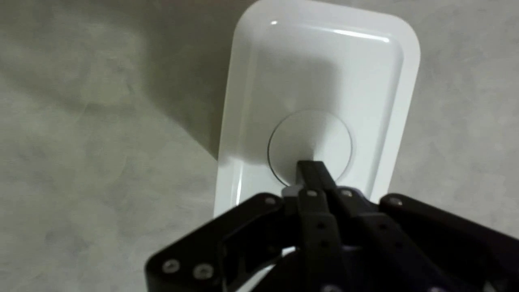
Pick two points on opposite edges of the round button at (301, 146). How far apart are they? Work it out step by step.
Real size ~ 4.9 cm
Opposite edges: (268, 150), (351, 142)
Apparent size = sqrt((351 - 268)**2 + (150 - 142)**2) = 83 px
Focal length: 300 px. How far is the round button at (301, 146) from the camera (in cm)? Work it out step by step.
Depth = focal length * real size / apparent size = 300 * 4.9 / 83 = 17.7 cm
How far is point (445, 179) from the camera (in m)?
0.375
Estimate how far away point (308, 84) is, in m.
0.162
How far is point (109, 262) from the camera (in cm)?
35.5
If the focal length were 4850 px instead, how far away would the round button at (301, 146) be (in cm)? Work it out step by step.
Depth = focal length * real size / apparent size = 4850 * 4.9 / 83 = 286.3 cm
